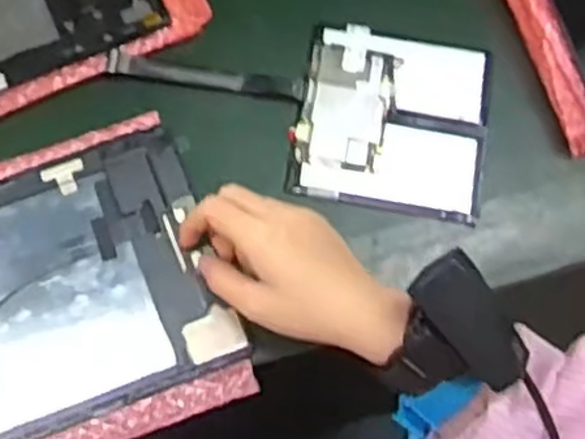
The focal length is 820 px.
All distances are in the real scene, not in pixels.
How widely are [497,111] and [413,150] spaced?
65 mm

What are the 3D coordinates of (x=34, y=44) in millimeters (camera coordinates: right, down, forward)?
(-174, -118, 538)

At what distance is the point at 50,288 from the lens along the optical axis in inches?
19.56

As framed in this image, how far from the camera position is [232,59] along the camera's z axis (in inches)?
21.81

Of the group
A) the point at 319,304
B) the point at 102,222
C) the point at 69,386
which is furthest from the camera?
the point at 69,386

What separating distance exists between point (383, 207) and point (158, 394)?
0.182m

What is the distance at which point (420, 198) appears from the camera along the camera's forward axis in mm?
537

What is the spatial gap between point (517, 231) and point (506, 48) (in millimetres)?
133

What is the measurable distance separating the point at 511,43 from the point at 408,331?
0.805ft

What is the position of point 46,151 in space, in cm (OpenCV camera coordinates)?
(-16.1, -4.4, 52.6)

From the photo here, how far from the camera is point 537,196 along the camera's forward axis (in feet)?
1.767

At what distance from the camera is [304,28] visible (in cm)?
57.1

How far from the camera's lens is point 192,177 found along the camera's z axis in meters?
0.526

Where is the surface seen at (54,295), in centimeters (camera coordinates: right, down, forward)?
(-14.7, 4.7, 49.6)

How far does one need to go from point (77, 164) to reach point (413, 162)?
0.220m

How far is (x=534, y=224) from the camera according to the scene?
535mm

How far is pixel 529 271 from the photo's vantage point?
53.1 cm

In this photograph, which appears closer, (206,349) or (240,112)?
(206,349)

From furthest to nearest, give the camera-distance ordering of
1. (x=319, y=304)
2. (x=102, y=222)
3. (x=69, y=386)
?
(x=69, y=386) > (x=102, y=222) > (x=319, y=304)

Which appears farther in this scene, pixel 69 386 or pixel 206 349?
pixel 69 386

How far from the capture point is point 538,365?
0.465 metres

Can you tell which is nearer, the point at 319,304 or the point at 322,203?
the point at 319,304

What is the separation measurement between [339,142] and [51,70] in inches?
7.81
